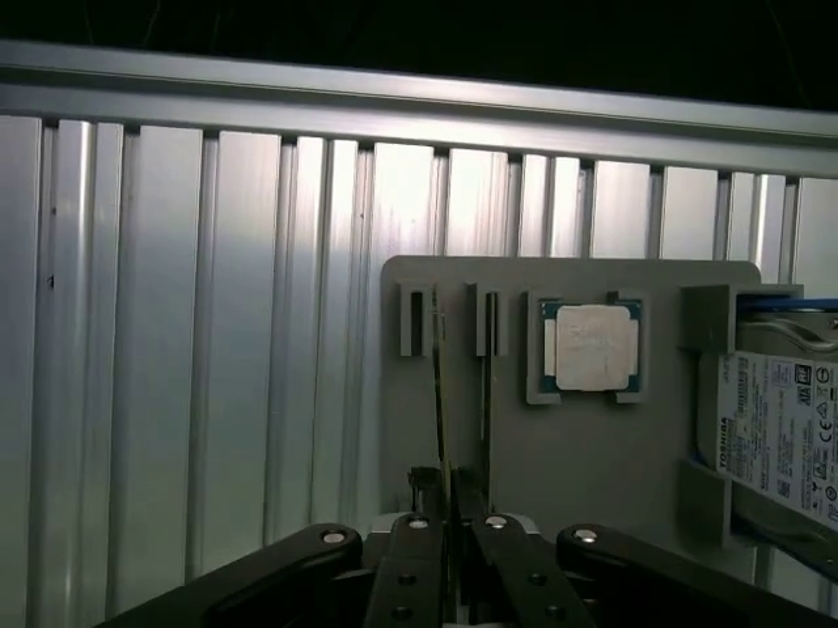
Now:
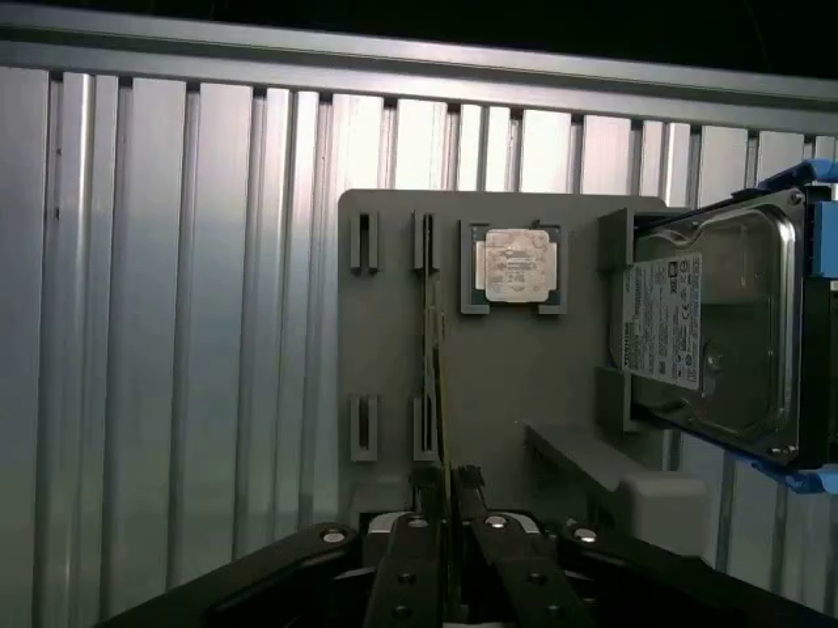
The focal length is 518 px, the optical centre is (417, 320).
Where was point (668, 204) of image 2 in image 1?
[762, 271]
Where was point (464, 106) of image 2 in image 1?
[527, 156]
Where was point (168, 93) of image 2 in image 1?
[182, 142]
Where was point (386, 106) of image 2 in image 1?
[437, 155]
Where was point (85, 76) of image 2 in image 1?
[85, 123]
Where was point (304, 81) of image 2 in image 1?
[341, 129]
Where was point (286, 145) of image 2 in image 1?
[320, 202]
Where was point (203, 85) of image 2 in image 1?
[223, 133]
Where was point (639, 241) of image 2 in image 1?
[744, 326]
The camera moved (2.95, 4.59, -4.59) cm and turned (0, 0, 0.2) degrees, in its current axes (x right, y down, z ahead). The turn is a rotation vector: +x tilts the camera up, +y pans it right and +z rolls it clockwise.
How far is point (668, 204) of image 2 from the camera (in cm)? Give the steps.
Same point in image 1: (762, 271)
Lens distortion: small
With the camera's turn undone = (762, 271) rotated by (0, 0, -0.2) degrees = (762, 270)
Parallax in x = 762 − 668 = 94 px
Pixels from centre = 762 − 417 = 345 px
Depth = (focal length × move right − pixels from centre × move ahead) ÷ parallax = (518 × 2.95 − 345 × (-4.59)) ÷ 94 = (1528.1 − (-1583.55)) ÷ 94 = 3111.65 ÷ 94 = 33.1 cm
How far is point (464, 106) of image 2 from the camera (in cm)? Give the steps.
Same point in image 1: (527, 156)
Lens distortion: small
With the camera's turn undone = (527, 156) rotated by (0, 0, -0.2) degrees = (526, 156)
Parallax in x = 526 − 464 = 62 px
Pixels from centre = 526 − 417 = 109 px
Depth = (focal length × move right − pixels from centre × move ahead) ÷ parallax = (518 × 2.95 − 109 × (-4.59)) ÷ 62 = (1528.1 − (-500.31)) ÷ 62 = 2028.41 ÷ 62 = 32.7 cm
